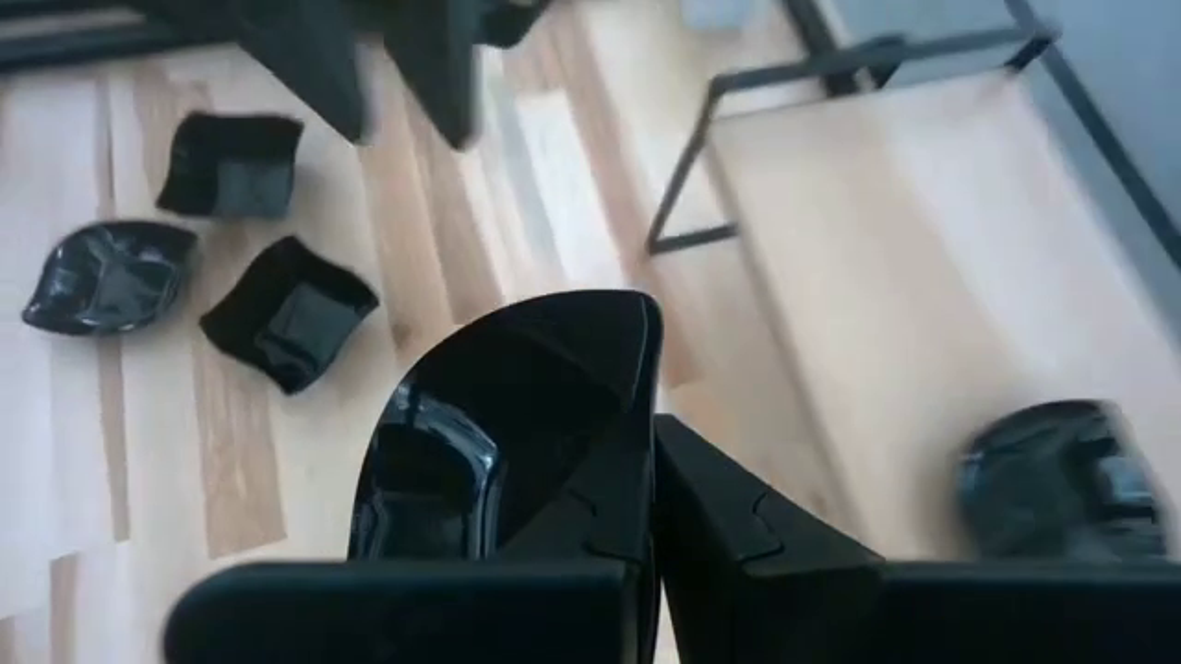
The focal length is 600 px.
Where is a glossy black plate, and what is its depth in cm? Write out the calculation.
Location: (231, 166)
Opposite edges: (169, 163), (293, 167)
Size in pixels = √((293 - 169)² + (167 - 163)²) = 124 px
Actual size ≈ 8.2 cm
Depth = focal length · actual size / size in pixels = 600 · 8.2 / 124 = 39.7 cm
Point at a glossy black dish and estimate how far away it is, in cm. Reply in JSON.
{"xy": [113, 279], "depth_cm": 38.8}
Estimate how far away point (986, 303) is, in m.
0.298
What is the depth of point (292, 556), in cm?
36.8
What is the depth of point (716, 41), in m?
0.528
